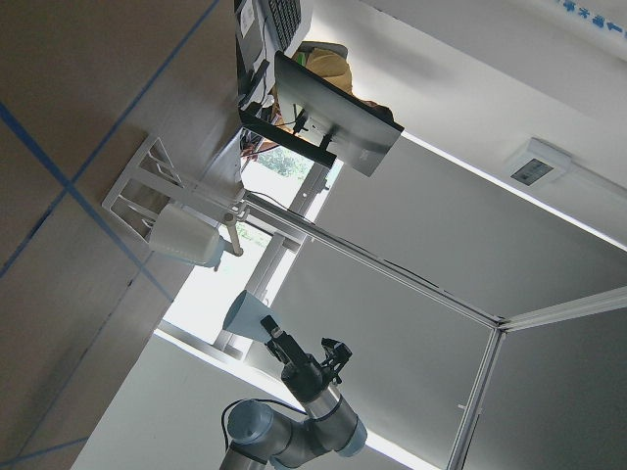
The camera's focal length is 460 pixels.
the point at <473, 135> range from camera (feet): 9
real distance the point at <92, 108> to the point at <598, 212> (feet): 10
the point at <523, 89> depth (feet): 7
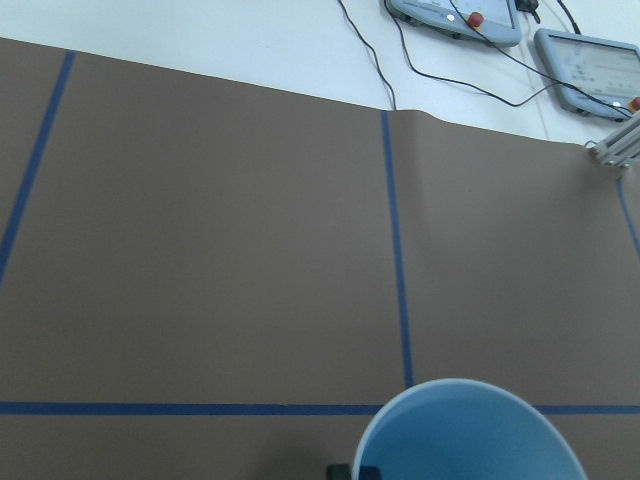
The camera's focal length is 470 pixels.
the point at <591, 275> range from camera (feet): 2
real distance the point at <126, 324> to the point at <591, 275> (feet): 2
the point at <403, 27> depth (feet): 3
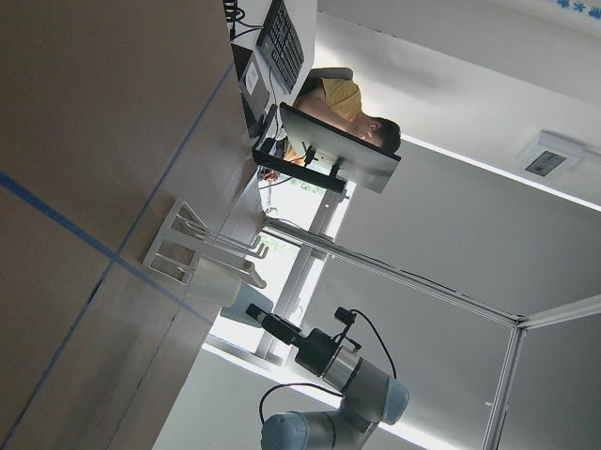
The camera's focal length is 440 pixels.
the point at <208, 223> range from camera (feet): 3
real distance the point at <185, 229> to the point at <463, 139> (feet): 8
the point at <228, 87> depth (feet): 3
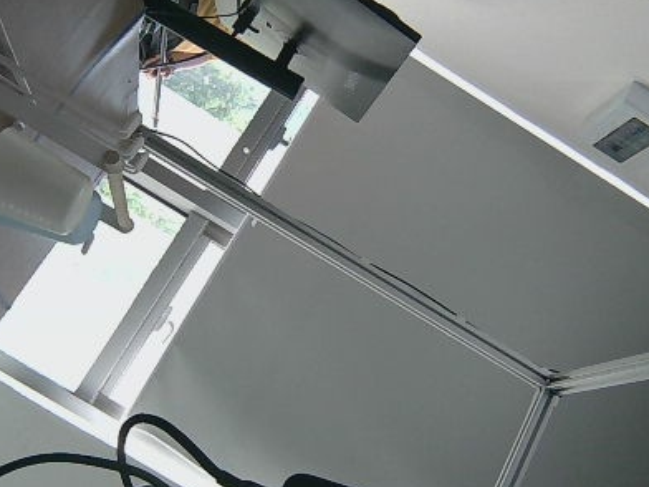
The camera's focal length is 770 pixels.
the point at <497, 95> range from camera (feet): 10
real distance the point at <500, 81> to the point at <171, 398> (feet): 5
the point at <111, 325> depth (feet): 9
